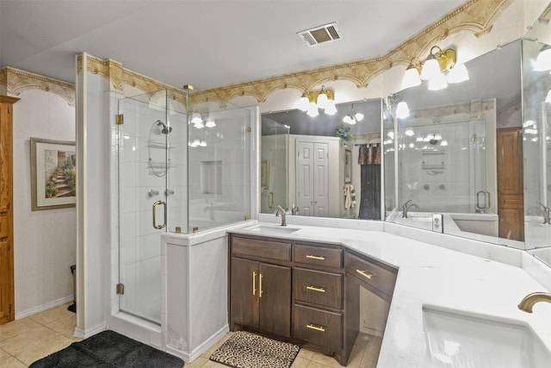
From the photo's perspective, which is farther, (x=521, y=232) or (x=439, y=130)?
(x=439, y=130)

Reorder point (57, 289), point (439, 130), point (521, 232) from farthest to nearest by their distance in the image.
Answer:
point (57, 289)
point (439, 130)
point (521, 232)

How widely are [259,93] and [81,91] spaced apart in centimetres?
163

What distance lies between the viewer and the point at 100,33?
6.81 ft

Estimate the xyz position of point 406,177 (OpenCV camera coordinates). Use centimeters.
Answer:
(104, -5, 224)

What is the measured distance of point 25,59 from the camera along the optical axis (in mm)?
2484

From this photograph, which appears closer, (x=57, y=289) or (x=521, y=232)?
(x=521, y=232)

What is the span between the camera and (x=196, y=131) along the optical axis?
2.43m

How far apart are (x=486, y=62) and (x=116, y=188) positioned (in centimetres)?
294

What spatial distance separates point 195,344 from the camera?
6.97 ft

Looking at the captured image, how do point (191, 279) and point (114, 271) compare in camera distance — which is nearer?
point (191, 279)

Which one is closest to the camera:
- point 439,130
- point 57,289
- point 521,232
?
point 521,232

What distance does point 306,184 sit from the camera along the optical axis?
110 inches

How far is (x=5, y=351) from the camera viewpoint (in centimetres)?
221

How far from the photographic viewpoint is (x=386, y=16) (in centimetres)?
188

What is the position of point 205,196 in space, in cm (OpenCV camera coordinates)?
(-62, 11, 248)

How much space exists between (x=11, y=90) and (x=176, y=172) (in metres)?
1.83

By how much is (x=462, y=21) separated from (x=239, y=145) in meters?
2.04

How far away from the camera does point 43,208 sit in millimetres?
2895

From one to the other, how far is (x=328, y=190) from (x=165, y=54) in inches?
74.7

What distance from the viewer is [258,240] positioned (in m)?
2.37

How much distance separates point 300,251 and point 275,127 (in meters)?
1.38

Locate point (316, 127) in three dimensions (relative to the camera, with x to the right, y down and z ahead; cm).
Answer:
(40, -55, 276)
